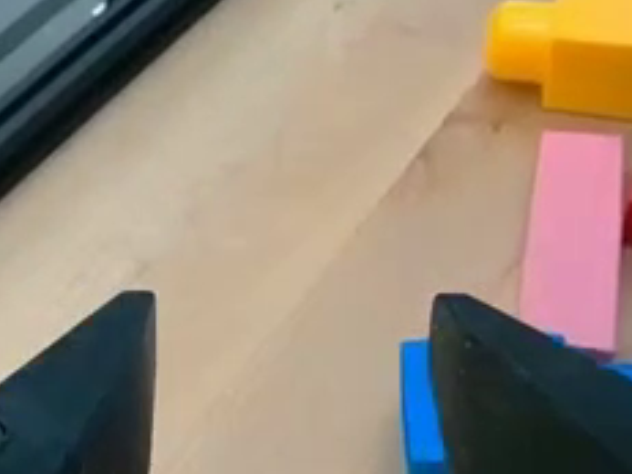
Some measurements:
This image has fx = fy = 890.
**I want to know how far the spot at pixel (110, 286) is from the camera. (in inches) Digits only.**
10.7

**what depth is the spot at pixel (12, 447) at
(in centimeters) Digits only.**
6.6

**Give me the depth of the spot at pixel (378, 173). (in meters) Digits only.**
0.292

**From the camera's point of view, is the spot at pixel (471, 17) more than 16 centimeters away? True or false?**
true

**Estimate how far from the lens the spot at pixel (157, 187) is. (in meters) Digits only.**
0.297

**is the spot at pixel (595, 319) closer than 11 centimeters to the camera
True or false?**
false

